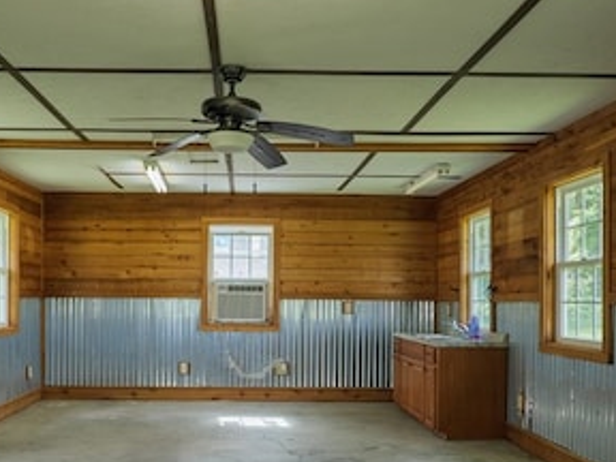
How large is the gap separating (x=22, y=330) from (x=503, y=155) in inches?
211

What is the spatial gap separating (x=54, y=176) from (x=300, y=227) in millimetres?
2997

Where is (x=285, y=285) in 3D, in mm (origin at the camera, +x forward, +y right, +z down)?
(7830, -306, 710)

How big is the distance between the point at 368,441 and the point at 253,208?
3.41 m

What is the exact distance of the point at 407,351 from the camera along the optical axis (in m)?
6.93

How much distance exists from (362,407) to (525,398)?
2.29 meters

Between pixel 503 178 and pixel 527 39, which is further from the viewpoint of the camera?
pixel 503 178

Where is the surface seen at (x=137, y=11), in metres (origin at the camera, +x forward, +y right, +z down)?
(2.79, -0.75, -0.95)

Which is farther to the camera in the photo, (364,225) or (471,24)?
(364,225)

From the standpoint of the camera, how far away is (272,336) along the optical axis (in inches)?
305

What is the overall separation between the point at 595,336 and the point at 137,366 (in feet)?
16.9

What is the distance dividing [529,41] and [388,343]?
5.19m

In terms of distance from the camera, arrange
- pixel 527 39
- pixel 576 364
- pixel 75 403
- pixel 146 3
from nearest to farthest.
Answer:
1. pixel 146 3
2. pixel 527 39
3. pixel 576 364
4. pixel 75 403

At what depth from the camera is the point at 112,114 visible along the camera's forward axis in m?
4.33

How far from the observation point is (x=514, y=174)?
19.4 ft

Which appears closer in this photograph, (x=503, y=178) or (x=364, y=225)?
(x=503, y=178)

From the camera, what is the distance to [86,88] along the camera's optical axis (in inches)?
149

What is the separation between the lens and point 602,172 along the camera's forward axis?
4515 mm

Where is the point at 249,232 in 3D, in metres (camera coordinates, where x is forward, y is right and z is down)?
(7.93, -0.77, 0.04)

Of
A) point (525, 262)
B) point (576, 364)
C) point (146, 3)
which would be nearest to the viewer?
point (146, 3)

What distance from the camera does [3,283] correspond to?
259 inches

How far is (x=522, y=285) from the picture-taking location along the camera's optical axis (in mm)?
5653

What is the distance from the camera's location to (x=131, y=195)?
7727 mm
